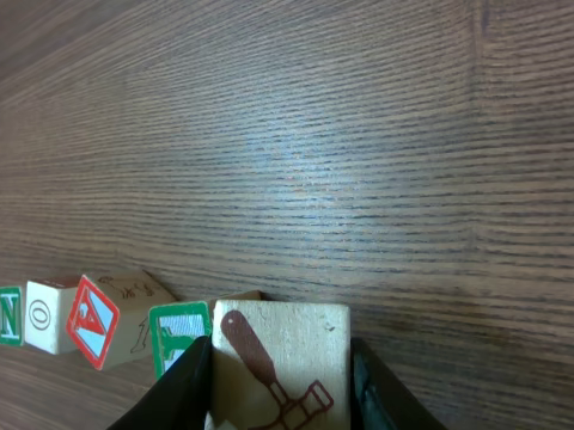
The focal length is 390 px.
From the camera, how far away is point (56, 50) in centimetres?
23.5

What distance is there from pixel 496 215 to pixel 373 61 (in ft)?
0.207

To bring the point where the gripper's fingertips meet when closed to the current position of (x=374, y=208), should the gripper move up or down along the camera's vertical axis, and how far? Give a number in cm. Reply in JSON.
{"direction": "up", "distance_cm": 3.7}

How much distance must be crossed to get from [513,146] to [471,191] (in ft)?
0.054

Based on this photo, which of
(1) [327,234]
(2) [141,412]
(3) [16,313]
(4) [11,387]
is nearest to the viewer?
(2) [141,412]

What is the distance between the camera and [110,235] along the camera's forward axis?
20.1 centimetres

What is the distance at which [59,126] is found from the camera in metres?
0.231

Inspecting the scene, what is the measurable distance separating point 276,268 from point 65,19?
0.683ft

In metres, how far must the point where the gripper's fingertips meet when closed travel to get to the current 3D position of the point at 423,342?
0.050

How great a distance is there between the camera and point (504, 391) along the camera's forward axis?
108mm

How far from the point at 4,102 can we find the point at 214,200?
0.701ft

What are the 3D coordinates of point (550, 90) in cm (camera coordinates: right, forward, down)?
(7.1, 10.4, -3.4)

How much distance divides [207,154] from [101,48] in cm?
10.5

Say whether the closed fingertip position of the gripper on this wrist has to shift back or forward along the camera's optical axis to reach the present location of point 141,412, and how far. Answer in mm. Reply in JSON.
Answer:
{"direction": "back", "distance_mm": 36}

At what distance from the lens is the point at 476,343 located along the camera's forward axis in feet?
0.367

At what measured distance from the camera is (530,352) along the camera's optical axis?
4.13 inches

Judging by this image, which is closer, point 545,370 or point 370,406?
point 370,406

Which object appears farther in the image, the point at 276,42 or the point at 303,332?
the point at 276,42

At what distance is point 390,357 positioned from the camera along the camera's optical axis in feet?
0.407

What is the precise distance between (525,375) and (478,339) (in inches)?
0.55

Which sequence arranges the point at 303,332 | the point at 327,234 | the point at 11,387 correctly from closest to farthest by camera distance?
1. the point at 303,332
2. the point at 327,234
3. the point at 11,387

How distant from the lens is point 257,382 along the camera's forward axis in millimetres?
84

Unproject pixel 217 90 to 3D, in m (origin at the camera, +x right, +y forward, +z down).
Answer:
(-0.030, 0.166, -0.054)

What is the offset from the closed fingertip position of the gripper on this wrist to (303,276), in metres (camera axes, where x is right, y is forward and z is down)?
(0.007, 0.047, -0.012)

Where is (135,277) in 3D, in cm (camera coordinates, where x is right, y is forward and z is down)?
(-6.9, 17.7, 2.9)

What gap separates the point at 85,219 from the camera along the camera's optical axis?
8.40 inches

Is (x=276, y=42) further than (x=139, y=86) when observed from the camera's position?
No
